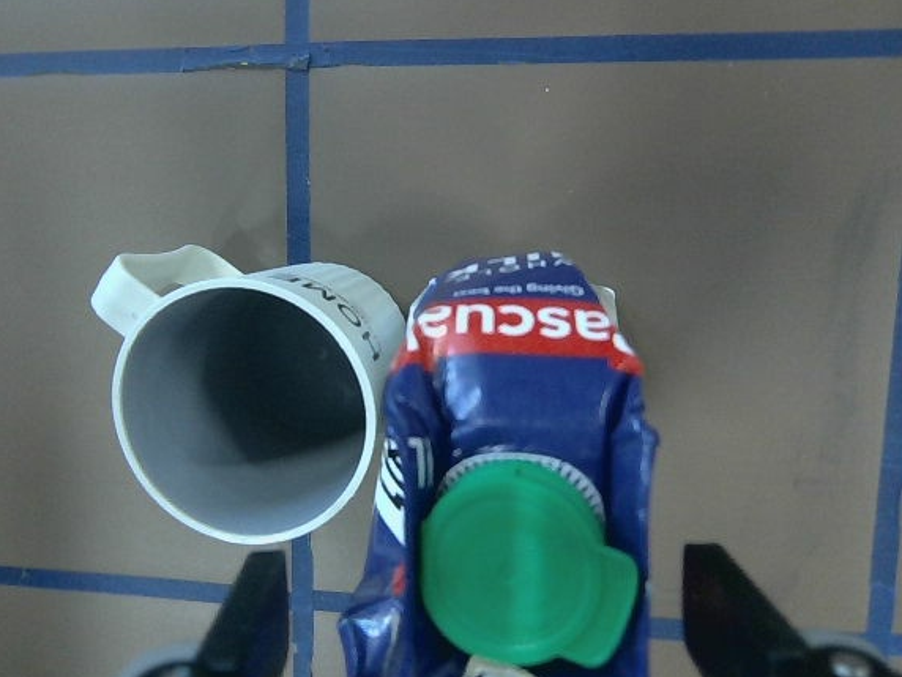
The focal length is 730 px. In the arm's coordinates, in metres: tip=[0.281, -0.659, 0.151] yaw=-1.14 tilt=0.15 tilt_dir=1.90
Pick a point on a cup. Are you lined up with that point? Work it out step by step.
Cup: at (251, 376)
Going straight down, the gripper lands at: (483, 575)
Gap right in the picture ≈ -0.105 m
Gap up in the picture ≈ 0.021 m
Picture right, in the arm's axes = (cos(yaw), sin(yaw)) = (cos(-1.14), sin(-1.14)) = (0.418, -0.909)
Picture up, in the arm's axes = (-sin(yaw), cos(yaw)) = (0.909, 0.418)
Move = gap right * picture right + gap up * picture up = -0.105 * (0.418, -0.909) + 0.021 * (0.909, 0.418) = (-0.025, 0.104) m
New position = tip + move = (0.281, -0.659) + (-0.025, 0.104) = (0.256, -0.555) m
Distance to move = sqrt((-0.025)^2 + 0.104^2) = 0.107 m
Lined up (within 0.02 m)? 0.107 >= 0.02, so no
